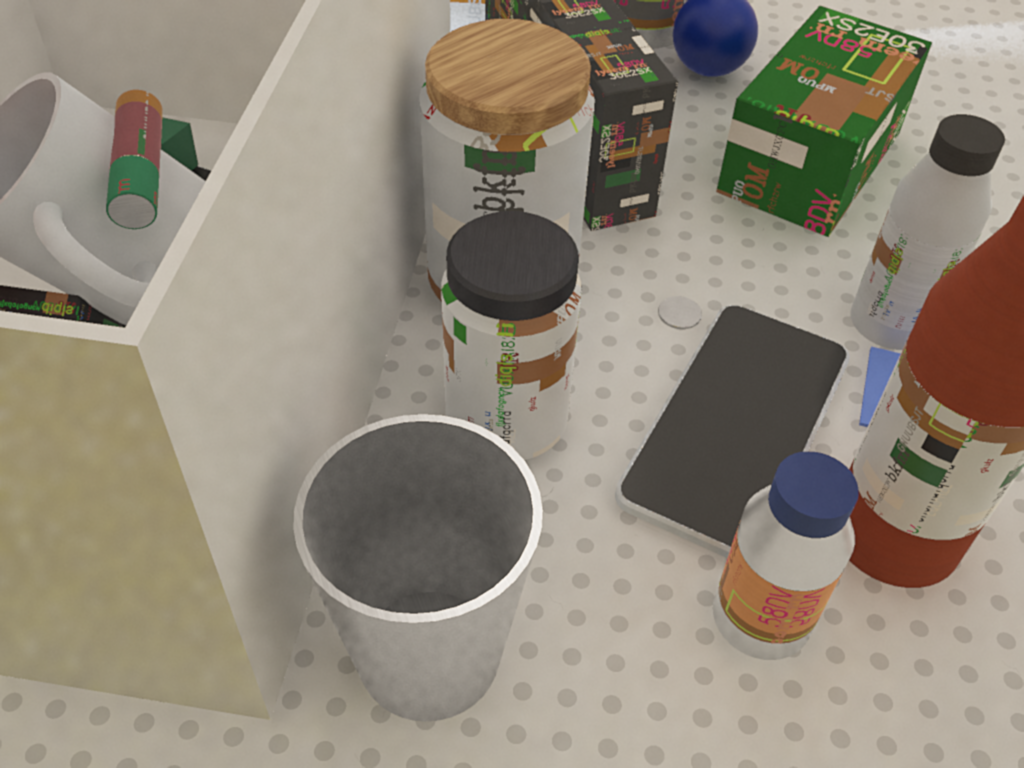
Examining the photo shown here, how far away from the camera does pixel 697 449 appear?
0.507 meters

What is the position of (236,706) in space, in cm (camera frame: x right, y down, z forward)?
(-10.9, 12.7, 41.8)

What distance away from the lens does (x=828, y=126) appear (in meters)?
0.579

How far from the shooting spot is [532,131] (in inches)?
18.67

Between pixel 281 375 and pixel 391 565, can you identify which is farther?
pixel 391 565

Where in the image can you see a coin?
[679, 312]

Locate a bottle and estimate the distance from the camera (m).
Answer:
(787,557), 0.393 m

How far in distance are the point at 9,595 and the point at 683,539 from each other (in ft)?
0.913

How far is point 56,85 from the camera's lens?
0.409m

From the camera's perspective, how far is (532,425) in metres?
0.485

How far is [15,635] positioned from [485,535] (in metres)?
0.181

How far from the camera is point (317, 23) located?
0.362 meters

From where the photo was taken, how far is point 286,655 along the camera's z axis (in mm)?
434

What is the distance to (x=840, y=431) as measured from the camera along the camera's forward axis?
52.7 cm

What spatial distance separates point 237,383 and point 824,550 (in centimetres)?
21.8

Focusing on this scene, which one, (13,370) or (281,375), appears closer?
(13,370)

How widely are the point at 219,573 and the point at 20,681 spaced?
0.504 feet

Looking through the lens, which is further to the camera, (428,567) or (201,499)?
(428,567)

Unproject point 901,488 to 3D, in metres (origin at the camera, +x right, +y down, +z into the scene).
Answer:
(0.157, 0.042, 0.428)
